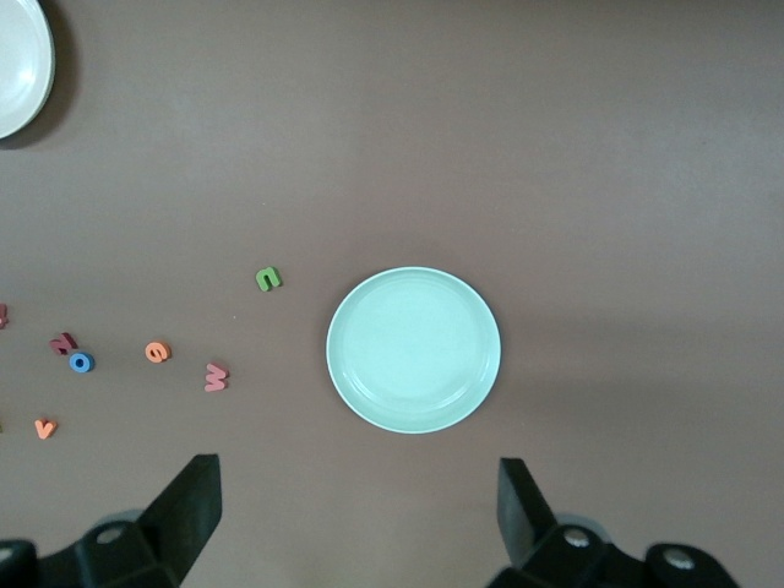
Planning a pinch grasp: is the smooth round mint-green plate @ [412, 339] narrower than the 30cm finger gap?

Yep.

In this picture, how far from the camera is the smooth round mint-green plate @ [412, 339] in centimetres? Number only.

55.8

